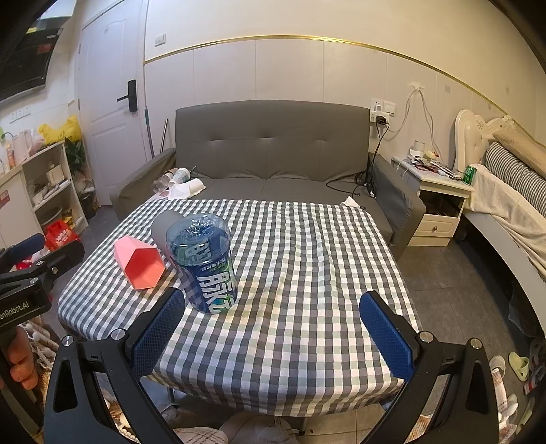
Query: The surface at (239, 63) and the surface at (254, 126): distance? Tell me briefly.
Result: Looks like 440 millimetres.
Query: What's the camera depth reading for the bedside cabinet at (440, 205)? Tell me briefly.
Result: Depth: 1126 millimetres.
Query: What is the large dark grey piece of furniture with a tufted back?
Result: It is a sofa.
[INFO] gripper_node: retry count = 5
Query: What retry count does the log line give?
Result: 5
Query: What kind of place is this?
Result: A room in a home
Query: Roughly how far is the blue bottle at (205, 261) from the bedside cabinet at (440, 205) in the actual scene? Answer in a sentence.
Result: It comes to 1566 millimetres.
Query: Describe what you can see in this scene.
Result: A table with a black and white checked cloth stands in a room, with a few containers on its left side. Behind it is a dark grey sofa against a pale wall, with a small cabinet and part of a bed to the right. Black gripper parts with blue pads show at the lower edges.
Query: Let me check the distance from the pink faceted cup at (138, 261) to the grey cup at (161, 228). Tell me briefly.
Result: 67 millimetres
